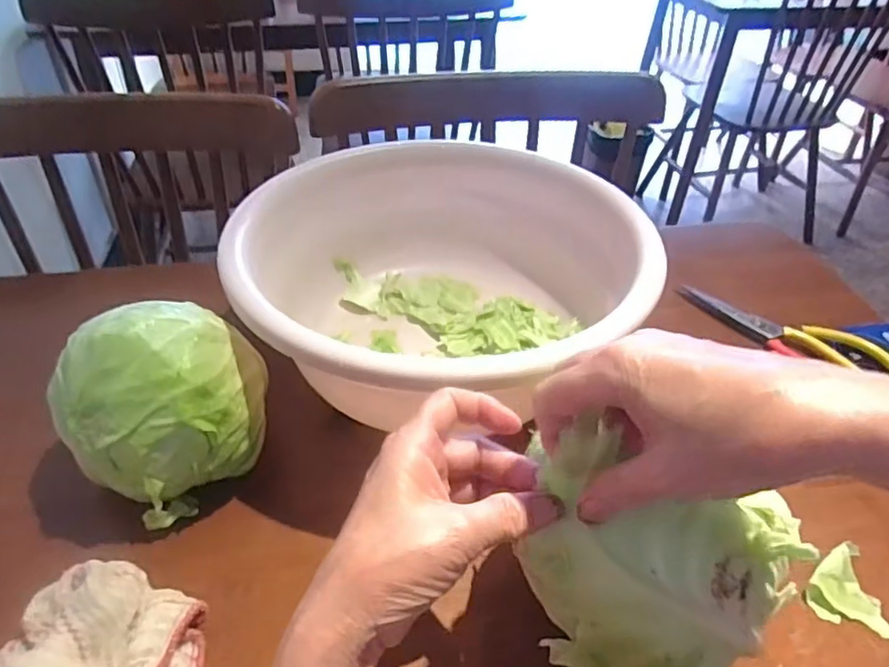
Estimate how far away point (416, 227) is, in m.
0.479
